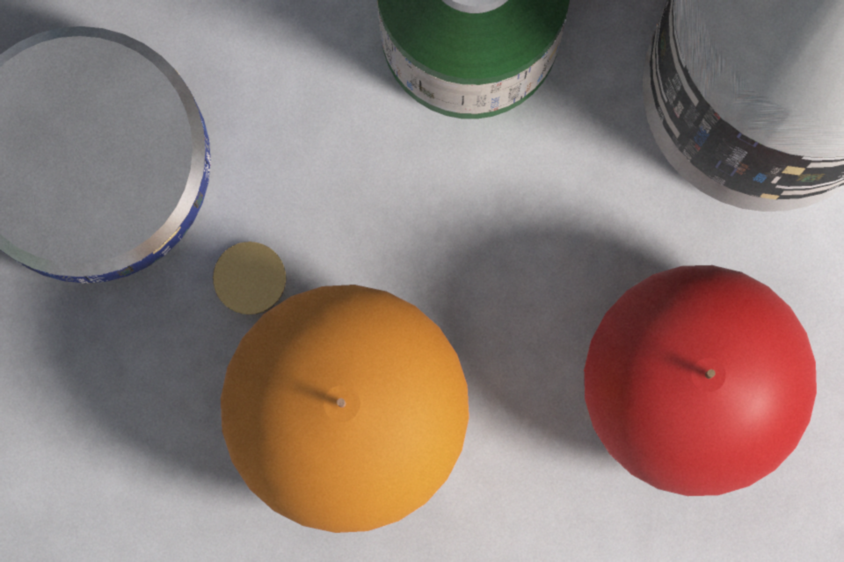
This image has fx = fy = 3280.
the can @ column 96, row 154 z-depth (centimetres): 110.0
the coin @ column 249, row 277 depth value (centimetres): 112.9
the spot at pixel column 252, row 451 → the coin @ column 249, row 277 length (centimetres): 8.7
